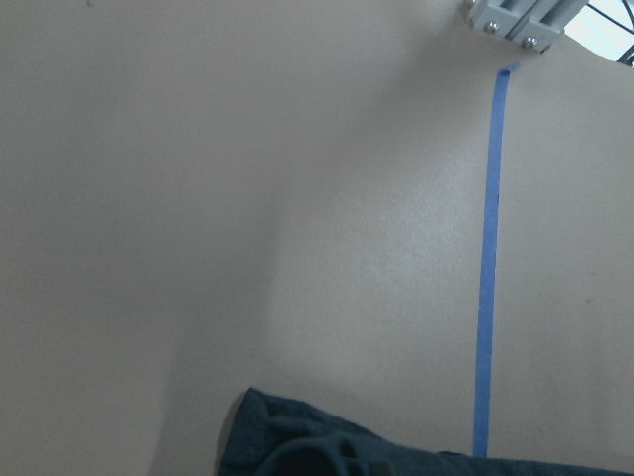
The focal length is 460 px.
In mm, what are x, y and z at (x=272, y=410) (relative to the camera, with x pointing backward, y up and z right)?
(-225, -83, -22)

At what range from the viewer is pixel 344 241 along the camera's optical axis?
0.886 feet

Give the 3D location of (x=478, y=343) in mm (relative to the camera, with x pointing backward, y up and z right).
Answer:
(-271, -60, 95)

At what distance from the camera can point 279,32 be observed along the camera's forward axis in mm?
307

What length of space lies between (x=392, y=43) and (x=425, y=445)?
0.860 feet

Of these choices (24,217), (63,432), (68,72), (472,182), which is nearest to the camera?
(63,432)

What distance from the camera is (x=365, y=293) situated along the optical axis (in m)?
0.263

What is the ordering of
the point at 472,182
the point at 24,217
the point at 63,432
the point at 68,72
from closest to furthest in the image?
the point at 63,432, the point at 24,217, the point at 68,72, the point at 472,182

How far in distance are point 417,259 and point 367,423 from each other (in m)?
0.099

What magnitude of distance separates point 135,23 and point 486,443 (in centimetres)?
32.2

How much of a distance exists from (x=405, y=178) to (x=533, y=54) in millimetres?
167

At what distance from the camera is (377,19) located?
1.085ft

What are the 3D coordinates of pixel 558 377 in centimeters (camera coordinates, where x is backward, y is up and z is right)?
(-27.6, -8.2, 14.4)

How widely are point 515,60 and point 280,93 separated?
0.189 metres

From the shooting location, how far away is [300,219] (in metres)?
0.268

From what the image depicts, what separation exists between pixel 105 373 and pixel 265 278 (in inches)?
3.56

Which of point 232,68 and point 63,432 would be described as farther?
point 232,68

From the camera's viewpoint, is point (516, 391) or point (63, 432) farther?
point (516, 391)

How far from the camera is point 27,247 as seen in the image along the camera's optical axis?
228mm

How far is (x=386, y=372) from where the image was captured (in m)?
0.251

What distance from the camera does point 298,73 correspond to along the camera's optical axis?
11.80 inches

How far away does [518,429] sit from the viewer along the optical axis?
0.260 meters
